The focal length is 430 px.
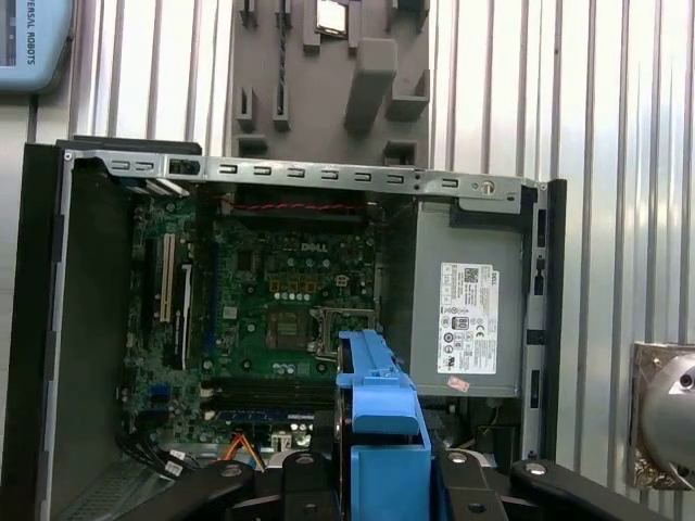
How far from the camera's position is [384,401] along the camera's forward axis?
4.96 inches

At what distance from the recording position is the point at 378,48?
31.7 cm

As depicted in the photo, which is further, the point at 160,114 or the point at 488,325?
the point at 160,114

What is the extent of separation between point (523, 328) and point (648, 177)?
12.74 inches

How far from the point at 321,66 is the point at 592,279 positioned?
0.38 metres

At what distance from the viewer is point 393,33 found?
460 millimetres

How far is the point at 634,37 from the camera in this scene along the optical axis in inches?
19.35

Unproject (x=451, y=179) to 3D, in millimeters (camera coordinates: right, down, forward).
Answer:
(72, -58, 293)

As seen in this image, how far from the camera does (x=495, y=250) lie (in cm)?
30.6

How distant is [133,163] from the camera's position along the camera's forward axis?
0.28 metres

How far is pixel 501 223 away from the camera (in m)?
0.30

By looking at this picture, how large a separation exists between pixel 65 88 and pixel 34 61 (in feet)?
0.13

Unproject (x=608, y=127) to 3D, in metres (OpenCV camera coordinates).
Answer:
(0.300, -0.157, 0.486)

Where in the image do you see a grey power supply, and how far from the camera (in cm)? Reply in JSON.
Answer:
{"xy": [468, 316], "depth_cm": 30.3}

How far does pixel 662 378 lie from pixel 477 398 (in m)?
0.22

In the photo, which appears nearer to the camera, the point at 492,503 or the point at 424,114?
the point at 492,503

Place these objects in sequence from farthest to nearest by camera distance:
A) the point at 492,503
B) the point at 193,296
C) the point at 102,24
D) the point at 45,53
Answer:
the point at 102,24 > the point at 45,53 > the point at 193,296 > the point at 492,503

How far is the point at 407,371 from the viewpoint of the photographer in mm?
306
